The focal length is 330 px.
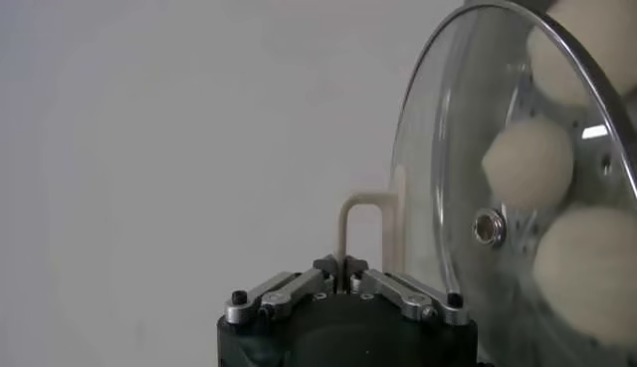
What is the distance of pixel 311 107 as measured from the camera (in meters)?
0.537

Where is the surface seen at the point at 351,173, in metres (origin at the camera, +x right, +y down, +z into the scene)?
(0.051, -0.019, 0.530)

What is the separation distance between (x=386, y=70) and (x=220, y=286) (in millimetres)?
443

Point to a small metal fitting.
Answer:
(487,228)

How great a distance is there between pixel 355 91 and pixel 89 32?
17.69 inches

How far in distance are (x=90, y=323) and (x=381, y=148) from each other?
54.8 centimetres

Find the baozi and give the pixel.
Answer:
[528, 162]

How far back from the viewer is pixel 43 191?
1.722ft

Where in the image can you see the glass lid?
(448, 161)

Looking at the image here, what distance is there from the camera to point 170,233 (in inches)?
20.67

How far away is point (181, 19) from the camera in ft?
1.768

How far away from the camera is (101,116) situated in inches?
20.83

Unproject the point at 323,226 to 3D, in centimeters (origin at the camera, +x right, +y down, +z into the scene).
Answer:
(0.6, 6.7, 52.4)

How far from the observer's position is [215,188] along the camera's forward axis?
528mm

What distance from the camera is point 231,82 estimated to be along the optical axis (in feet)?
1.760

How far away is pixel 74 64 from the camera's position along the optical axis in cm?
53.1

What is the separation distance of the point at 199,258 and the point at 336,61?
1.284 feet
